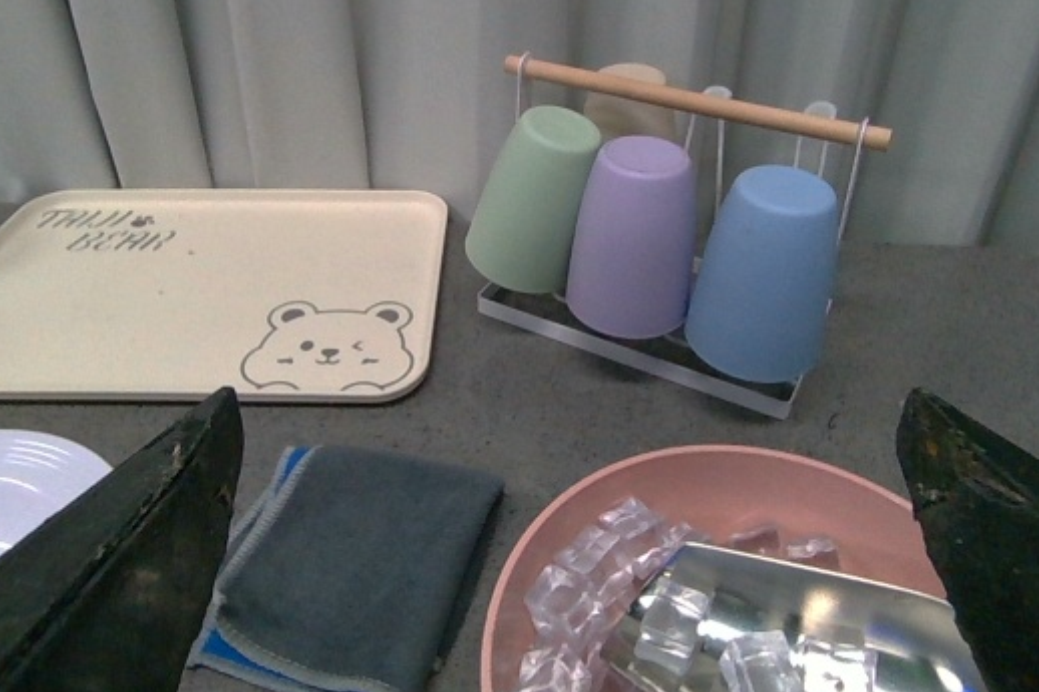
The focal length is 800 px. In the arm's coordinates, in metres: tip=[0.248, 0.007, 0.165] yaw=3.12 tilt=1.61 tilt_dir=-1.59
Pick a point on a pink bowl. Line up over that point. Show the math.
Pink bowl: pixel (749, 458)
Where the gripper would land: below the picture
Error right in the picture ≈ 0.097 m
Error up in the picture ≈ 0.178 m
Picture right, in the arm's axes = (cos(yaw), sin(yaw)) = (cos(3.12), sin(3.12)) = (-1.000, 0.022)
Picture up, in the arm's axes = (-sin(yaw), cos(yaw)) = (-0.022, -1.000)
Move = error right · picture right + error up · picture up = 0.097 · (-1.000, 0.022) + 0.178 · (-0.022, -1.000) = (-0.101, -0.176) m
New position = tip + move = (0.248, 0.007) + (-0.101, -0.176) = (0.147, -0.169) m
Distance to move = √((-0.101)² + (-0.176)²) = 0.203 m
Lined up before the move (within 0.02 m)? 0.203 ≥ 0.02, so no
